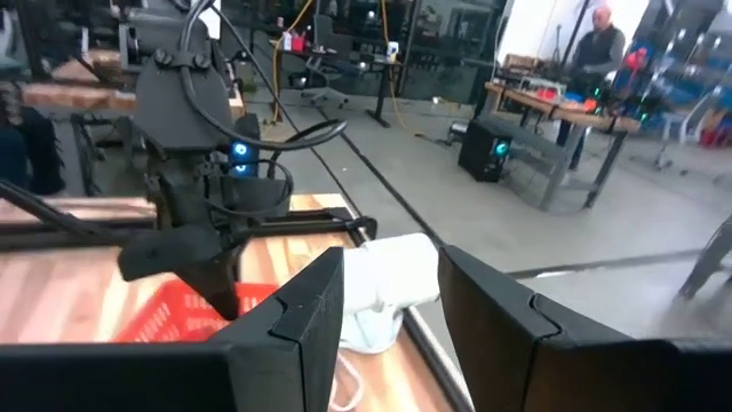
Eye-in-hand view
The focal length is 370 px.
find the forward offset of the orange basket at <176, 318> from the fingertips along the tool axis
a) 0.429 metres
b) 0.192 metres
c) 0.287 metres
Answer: b)
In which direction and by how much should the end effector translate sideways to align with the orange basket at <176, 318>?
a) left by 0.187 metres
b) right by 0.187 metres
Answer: a)
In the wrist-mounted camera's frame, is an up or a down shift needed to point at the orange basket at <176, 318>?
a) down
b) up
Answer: a)
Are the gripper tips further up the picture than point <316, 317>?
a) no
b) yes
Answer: b)
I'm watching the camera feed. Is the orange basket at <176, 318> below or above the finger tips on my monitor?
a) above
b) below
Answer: b)
